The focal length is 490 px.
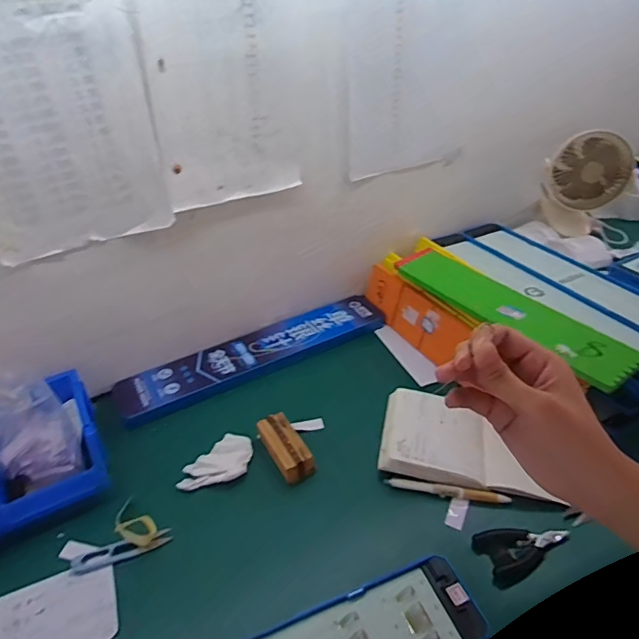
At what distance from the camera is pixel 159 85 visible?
574 millimetres

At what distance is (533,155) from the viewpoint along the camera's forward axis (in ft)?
3.029

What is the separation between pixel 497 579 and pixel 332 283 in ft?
1.711

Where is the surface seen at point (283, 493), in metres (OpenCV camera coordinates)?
(-0.044, 0.212, 0.601)

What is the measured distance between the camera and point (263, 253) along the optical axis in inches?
31.25

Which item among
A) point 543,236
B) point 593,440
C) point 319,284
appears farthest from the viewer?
point 543,236

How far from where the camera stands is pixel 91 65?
531 mm

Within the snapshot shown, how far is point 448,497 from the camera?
0.580m

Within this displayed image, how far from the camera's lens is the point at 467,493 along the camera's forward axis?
57.2 cm

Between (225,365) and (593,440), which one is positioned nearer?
(593,440)

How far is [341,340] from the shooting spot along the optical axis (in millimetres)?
799

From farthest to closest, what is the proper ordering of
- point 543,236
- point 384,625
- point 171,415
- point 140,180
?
point 543,236, point 171,415, point 140,180, point 384,625

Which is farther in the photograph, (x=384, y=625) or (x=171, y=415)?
(x=171, y=415)

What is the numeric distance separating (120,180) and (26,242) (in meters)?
0.131

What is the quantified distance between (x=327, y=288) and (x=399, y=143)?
270 mm

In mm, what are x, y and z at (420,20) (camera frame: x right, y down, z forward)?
(143, -421, 693)

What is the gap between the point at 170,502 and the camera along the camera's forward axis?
592 mm

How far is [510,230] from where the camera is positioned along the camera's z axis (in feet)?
3.230

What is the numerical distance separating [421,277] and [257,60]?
38.6 centimetres

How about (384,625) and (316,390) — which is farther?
(316,390)

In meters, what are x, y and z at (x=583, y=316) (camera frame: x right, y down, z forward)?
(0.398, -0.004, 0.742)

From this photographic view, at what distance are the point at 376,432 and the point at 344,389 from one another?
0.090 meters

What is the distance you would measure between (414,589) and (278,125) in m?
0.594
